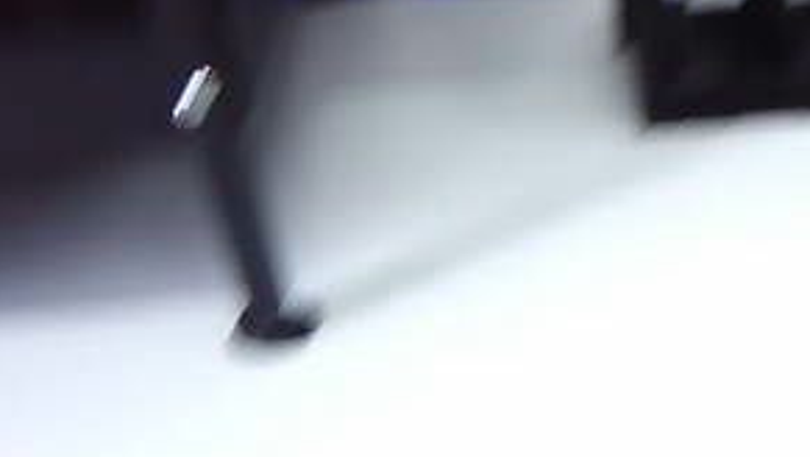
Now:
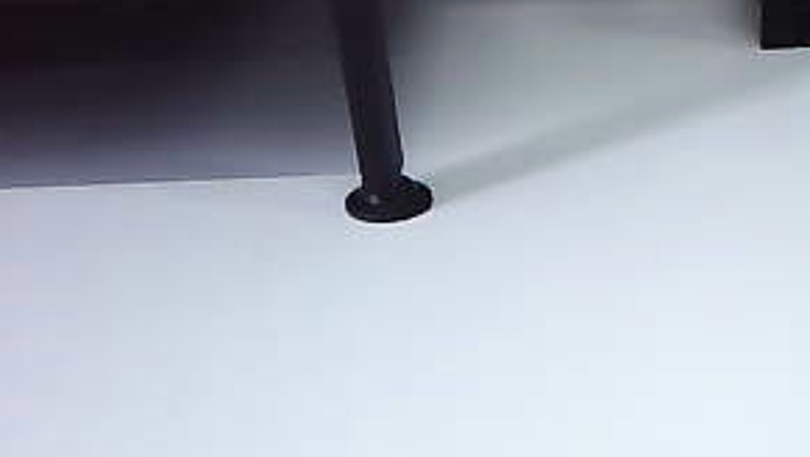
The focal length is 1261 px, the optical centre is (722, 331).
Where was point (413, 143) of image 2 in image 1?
[300, 260]
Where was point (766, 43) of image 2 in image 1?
[650, 119]
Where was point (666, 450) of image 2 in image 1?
out of view
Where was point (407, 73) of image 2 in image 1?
[290, 185]
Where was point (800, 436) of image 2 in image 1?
out of view
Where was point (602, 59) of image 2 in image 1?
[484, 149]
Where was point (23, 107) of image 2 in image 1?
out of view
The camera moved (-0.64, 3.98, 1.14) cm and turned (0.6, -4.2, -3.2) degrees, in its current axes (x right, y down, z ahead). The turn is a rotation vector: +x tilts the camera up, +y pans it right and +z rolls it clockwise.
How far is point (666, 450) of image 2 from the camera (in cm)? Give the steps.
In image 1: out of view, so can't triangulate
Depth by eye ≈ 32.2 cm
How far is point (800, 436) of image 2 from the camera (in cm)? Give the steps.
In image 1: out of view, so can't triangulate
Depth by eye ≈ 32.7 cm
